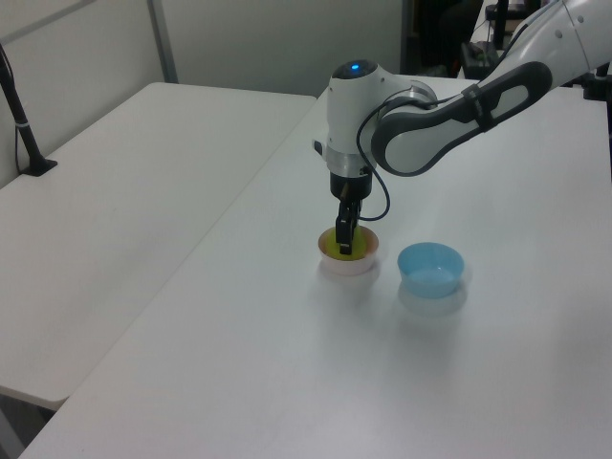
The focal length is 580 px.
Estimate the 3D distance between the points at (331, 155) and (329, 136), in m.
0.032
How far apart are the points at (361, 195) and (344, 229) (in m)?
0.067
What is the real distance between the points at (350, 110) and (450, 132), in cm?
16.2
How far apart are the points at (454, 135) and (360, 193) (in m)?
0.228
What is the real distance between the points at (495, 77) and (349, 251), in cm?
42.3
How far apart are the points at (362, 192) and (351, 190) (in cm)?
2.2
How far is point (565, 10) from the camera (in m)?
0.775
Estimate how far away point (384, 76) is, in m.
0.887
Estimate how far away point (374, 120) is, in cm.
91.7
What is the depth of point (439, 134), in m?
0.817
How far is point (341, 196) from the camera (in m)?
1.008
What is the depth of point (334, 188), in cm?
101.2
